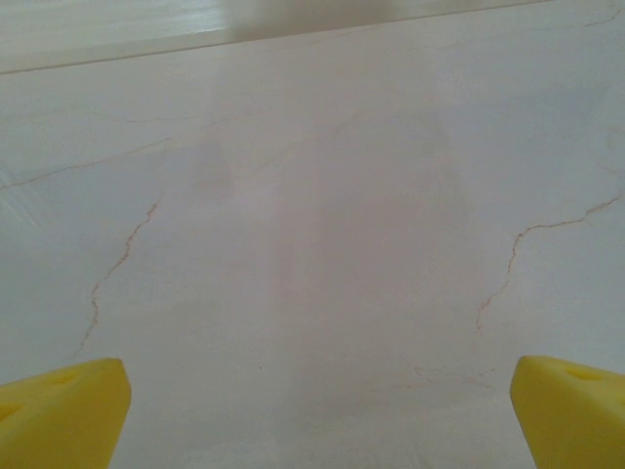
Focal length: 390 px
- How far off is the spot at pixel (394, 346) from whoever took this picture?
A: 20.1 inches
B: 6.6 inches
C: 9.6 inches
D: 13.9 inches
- B
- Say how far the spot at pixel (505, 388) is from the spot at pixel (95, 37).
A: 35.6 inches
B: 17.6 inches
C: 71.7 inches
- B
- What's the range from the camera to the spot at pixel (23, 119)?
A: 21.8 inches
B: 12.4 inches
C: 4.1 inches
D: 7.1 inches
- B
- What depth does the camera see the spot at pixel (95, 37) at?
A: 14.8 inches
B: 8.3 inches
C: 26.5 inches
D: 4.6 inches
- A
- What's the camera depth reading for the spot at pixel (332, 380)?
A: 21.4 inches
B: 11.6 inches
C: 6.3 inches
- C
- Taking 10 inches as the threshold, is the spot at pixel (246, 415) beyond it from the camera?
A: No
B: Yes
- A
